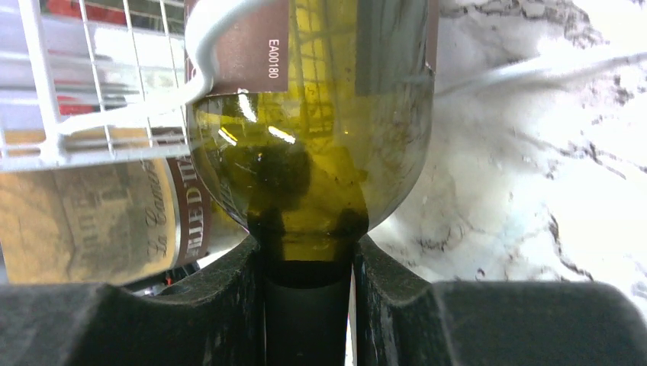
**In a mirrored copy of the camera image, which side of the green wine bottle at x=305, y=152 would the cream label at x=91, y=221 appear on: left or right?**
right

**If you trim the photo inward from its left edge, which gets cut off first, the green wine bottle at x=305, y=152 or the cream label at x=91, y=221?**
the cream label

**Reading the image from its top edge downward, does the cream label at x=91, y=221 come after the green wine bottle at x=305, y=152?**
yes

